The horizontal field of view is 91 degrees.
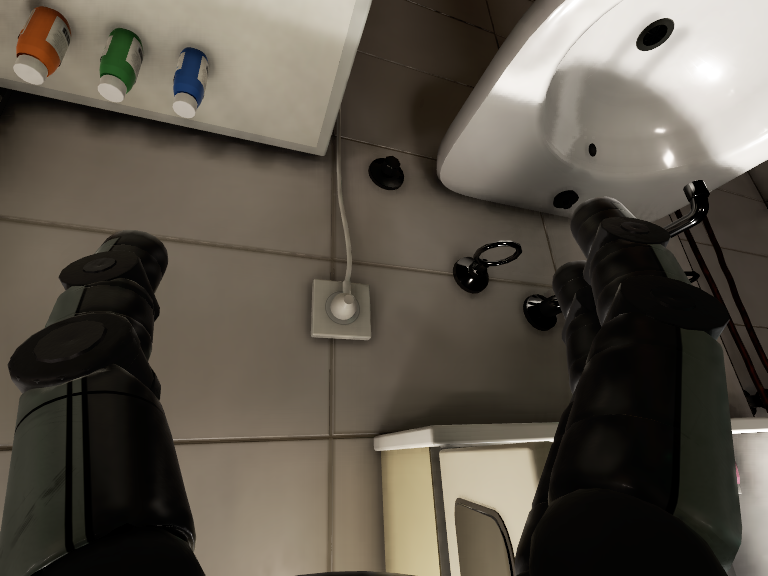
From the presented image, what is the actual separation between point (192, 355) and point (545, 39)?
56.9cm

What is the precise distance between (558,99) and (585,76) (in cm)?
6.6

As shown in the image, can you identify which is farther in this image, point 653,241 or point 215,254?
point 215,254

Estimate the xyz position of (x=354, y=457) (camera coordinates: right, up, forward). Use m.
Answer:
(-0.037, -0.213, 0.476)

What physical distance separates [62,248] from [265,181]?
27.1 cm

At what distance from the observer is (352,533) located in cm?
44.2

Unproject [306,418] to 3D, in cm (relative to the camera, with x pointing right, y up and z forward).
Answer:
(-9.7, -16.3, 47.5)

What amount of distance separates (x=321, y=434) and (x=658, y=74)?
2.624 ft

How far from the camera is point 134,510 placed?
5.0 centimetres

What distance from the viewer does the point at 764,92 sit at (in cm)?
61.4

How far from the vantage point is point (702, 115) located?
26.54 inches

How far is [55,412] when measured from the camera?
60 millimetres

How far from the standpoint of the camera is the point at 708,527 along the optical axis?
0.039 meters

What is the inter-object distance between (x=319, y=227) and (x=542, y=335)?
0.423m

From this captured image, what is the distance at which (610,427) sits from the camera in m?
0.049

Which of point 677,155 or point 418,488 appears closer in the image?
point 418,488

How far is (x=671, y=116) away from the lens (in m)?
0.689

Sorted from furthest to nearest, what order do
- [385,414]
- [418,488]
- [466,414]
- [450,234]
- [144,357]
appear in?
[450,234], [466,414], [385,414], [418,488], [144,357]

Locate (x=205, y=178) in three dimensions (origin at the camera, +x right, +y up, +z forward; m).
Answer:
(-0.263, 0.161, 0.559)

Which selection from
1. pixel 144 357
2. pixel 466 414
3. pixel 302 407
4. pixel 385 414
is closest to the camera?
pixel 144 357

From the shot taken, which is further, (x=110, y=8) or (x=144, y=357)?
(x=110, y=8)

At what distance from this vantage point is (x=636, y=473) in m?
0.042
